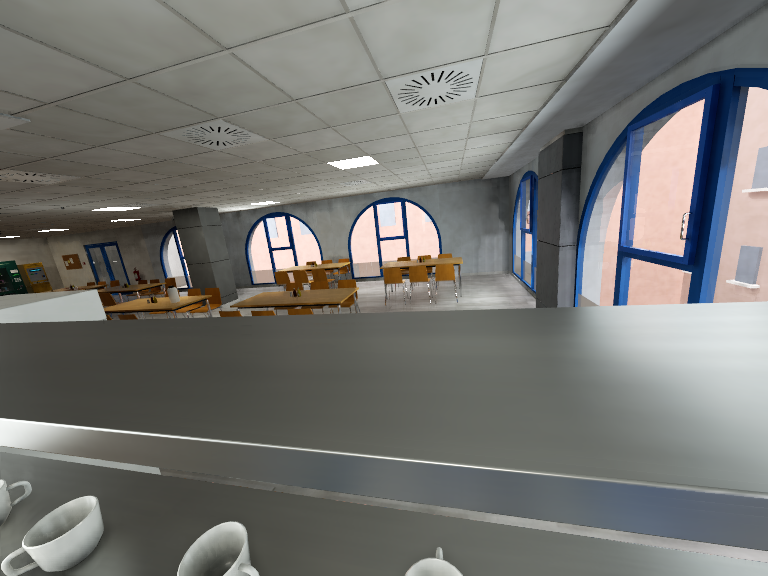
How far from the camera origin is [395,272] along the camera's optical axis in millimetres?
5785

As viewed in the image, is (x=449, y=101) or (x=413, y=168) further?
(x=413, y=168)

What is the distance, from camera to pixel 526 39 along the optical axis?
1.465 meters

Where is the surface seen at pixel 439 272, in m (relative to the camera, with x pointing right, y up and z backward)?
(1.108, 0.309, -5.597)

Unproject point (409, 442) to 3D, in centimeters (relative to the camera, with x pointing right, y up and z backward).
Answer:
(1.5, -8.9, -16.2)

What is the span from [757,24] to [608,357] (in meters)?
2.431

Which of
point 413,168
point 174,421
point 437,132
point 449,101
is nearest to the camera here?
point 174,421

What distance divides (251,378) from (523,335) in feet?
0.866

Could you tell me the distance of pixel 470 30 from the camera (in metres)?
1.345

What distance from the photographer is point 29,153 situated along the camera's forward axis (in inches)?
89.95

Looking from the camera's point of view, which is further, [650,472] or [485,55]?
[485,55]

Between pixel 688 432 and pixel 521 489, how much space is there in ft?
0.316

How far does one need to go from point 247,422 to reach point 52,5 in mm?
1689

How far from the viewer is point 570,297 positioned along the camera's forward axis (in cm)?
364.7

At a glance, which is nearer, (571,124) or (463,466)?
(463,466)

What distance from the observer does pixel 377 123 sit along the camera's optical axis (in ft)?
8.080

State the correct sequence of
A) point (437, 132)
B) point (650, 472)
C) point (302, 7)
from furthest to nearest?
point (437, 132), point (302, 7), point (650, 472)

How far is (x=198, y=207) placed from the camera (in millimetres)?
6814

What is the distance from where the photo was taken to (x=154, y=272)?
10586 mm

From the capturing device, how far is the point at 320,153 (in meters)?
3.231

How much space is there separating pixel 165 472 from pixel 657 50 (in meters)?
4.438

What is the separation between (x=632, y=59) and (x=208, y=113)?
108.54 inches

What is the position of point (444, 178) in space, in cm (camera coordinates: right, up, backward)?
(141.4, 255.9, -655.4)
